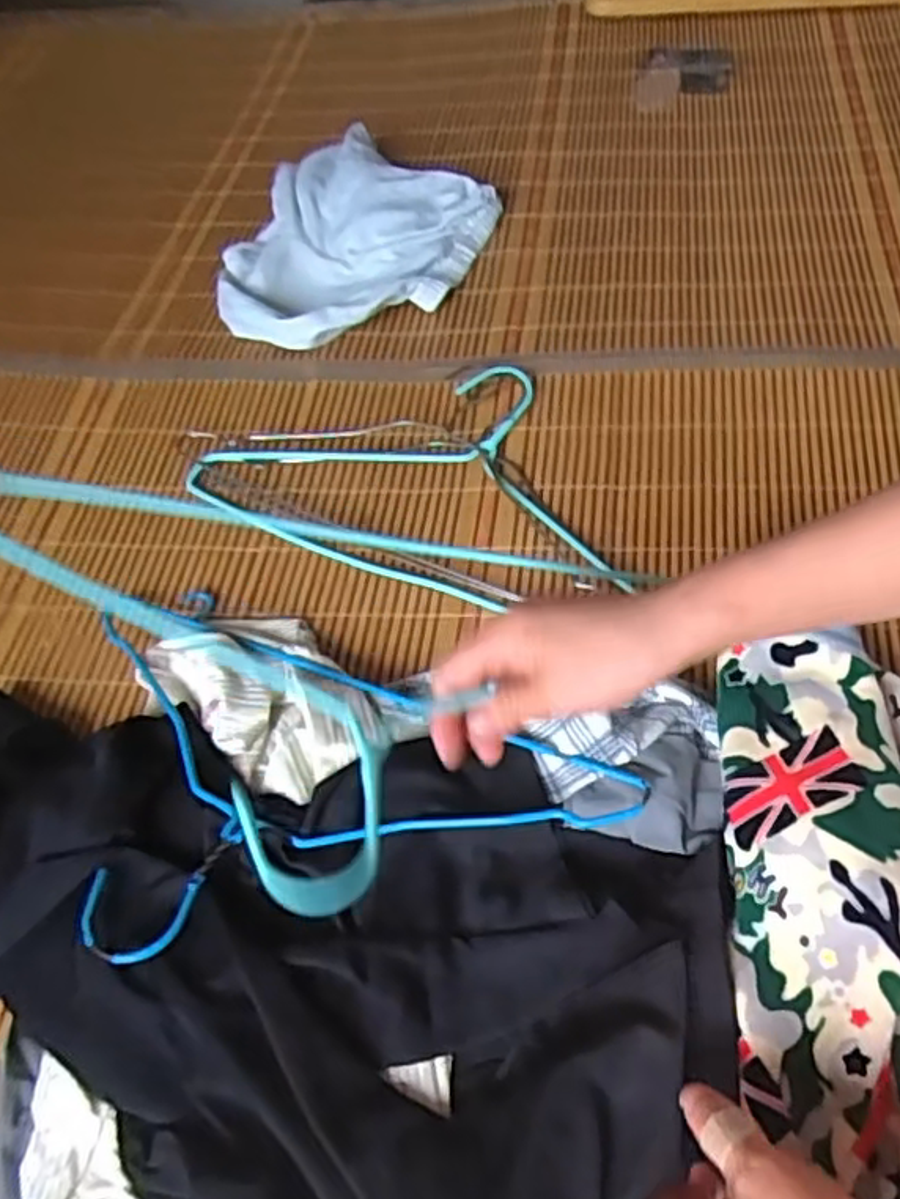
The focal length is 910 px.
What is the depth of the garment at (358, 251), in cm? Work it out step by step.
Edges: (364, 125), (229, 332)
True span: about 22.8 cm
Apparent span = sqrt((364 - 229)^2 + (332 - 125)^2) = 247 px
Distance = focal length * true span / apparent span = 910 * 22.8 / 247 = 84.0 cm
